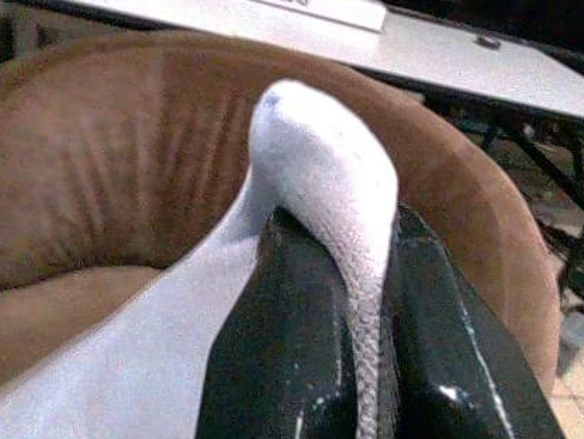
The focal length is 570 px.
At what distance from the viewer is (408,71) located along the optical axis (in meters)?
1.06

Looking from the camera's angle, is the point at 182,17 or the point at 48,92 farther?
the point at 182,17

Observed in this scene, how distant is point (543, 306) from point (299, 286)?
67.6 cm

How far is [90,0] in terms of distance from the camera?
0.95 meters

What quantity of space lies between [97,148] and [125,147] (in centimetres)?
4.1

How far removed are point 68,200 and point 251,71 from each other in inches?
13.21

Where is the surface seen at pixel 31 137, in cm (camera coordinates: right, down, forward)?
(-35.6, -11.3, 76.9)

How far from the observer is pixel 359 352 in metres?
0.07

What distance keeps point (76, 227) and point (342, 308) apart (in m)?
0.84

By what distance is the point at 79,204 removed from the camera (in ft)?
2.75

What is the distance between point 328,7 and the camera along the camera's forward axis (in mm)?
1296

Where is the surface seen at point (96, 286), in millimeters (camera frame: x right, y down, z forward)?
(-292, 98, 856)

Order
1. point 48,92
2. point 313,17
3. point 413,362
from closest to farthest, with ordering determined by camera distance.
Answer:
point 413,362 → point 48,92 → point 313,17

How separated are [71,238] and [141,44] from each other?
1.042ft

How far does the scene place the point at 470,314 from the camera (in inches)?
2.63

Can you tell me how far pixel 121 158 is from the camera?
0.85 metres

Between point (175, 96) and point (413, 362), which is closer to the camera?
point (413, 362)

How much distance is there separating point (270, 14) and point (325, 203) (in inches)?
47.53

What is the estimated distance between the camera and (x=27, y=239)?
798mm

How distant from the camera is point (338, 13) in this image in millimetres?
1299

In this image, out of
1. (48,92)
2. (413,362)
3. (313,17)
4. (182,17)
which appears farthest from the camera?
(313,17)

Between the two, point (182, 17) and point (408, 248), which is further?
point (182, 17)

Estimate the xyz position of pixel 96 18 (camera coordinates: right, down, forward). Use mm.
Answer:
(-337, -343, 948)
